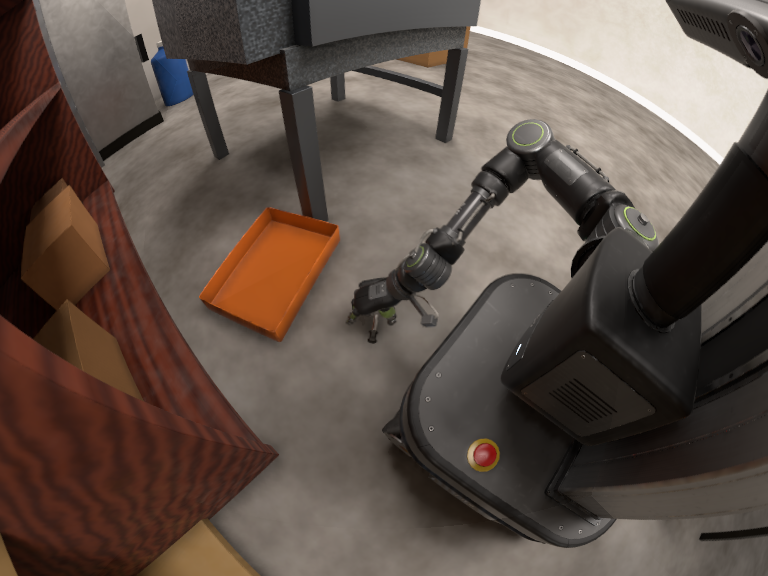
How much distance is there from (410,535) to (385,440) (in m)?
0.216

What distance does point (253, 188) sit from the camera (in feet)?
3.320

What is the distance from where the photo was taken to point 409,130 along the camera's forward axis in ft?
4.134

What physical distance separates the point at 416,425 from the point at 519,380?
0.155m

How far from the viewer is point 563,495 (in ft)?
0.997

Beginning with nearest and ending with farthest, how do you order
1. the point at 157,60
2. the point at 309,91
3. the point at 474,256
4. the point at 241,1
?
1. the point at 241,1
2. the point at 309,91
3. the point at 474,256
4. the point at 157,60

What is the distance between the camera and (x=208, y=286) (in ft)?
2.350

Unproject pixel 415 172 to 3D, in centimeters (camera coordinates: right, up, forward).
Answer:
(11.6, 42.6, 107.5)

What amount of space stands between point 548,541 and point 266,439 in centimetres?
56.6

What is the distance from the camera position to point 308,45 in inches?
18.52

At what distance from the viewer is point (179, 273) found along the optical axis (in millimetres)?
799

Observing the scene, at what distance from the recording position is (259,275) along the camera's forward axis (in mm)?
800

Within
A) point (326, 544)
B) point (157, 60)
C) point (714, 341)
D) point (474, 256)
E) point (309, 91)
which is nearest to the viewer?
point (714, 341)

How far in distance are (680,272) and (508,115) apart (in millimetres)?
1695

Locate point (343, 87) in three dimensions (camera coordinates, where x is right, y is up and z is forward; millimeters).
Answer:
(-217, 1073, 1392)

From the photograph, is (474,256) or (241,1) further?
(474,256)

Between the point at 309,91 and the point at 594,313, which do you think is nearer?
the point at 594,313

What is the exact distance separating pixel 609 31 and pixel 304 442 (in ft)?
18.925

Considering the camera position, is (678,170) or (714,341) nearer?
(714,341)

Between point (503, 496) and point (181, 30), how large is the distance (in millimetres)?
1226

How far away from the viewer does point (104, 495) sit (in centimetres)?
17.0

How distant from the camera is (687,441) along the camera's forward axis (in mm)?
153

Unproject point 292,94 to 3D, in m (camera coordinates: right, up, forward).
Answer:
(-0.193, 0.409, 0.540)
